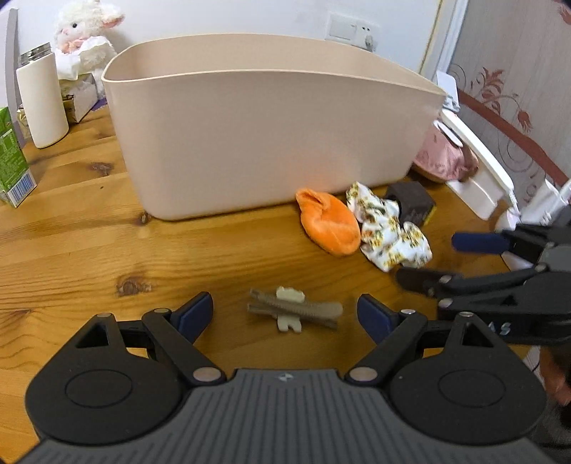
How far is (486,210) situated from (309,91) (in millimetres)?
273

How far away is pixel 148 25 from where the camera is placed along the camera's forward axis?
1.289 ft

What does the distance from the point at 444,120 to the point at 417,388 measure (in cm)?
34.3

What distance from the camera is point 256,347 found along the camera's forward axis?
0.480ft

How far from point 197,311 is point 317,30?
71.2 centimetres

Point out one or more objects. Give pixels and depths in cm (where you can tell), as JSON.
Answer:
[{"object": "white bottle", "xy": [41, 104]}, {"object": "floral scrunchie", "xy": [391, 230], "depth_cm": 19.0}, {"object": "beige plastic bin", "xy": [271, 143], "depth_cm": 16.5}, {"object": "orange cloth", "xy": [330, 221], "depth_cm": 19.8}, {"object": "green carton", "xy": [11, 161]}, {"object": "small dark box", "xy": [412, 203], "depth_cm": 20.9}]

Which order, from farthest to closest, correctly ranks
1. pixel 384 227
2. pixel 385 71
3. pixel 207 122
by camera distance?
1. pixel 385 71
2. pixel 384 227
3. pixel 207 122

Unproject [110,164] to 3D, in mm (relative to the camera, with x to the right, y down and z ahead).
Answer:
(-196, -76, 242)

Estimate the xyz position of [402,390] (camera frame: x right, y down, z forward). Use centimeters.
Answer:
(2.7, 3.7, 5.0)

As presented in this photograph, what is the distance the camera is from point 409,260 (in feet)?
0.615

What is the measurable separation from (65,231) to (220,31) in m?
0.552

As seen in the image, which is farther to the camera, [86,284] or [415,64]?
[415,64]

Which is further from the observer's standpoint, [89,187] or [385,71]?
[385,71]

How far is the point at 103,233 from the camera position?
0.182 m

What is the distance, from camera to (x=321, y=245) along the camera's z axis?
0.197 meters

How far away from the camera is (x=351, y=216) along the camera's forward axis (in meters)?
0.204

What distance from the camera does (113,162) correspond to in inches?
9.61

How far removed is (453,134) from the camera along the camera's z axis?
0.906 feet
